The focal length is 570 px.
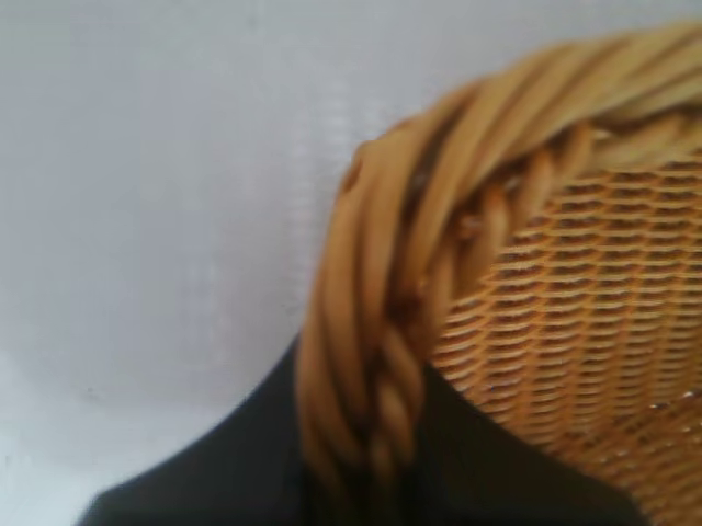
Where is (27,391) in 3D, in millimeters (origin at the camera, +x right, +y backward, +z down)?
(-103, -178, 45)

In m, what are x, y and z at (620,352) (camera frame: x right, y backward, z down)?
(0.097, -0.211, 0.039)

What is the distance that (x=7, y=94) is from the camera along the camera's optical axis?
14.5cm

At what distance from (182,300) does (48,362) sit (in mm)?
44

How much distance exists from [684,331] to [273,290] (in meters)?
0.153

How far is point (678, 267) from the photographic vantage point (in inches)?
7.91

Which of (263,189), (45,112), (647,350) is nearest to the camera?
(45,112)

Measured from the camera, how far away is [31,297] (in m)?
0.166

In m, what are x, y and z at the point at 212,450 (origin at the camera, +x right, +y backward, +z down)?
(-0.018, -0.071, 0.025)

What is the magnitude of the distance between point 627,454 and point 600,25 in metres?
0.159

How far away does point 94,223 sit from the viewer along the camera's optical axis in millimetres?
164

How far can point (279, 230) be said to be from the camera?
18.2 centimetres

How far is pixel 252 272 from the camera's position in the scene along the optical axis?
18.5 cm

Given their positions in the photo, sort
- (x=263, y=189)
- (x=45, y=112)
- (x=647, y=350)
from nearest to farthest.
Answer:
(x=45, y=112) < (x=263, y=189) < (x=647, y=350)

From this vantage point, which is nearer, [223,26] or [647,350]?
[223,26]

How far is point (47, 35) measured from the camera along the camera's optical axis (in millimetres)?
143

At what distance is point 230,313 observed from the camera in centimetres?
18.8

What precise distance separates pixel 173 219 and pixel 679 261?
0.559ft

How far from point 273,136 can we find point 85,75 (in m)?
0.052

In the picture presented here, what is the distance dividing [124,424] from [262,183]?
0.096 meters

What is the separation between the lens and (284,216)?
0.180m

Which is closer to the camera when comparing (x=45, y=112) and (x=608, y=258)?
(x=45, y=112)

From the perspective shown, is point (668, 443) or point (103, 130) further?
point (668, 443)
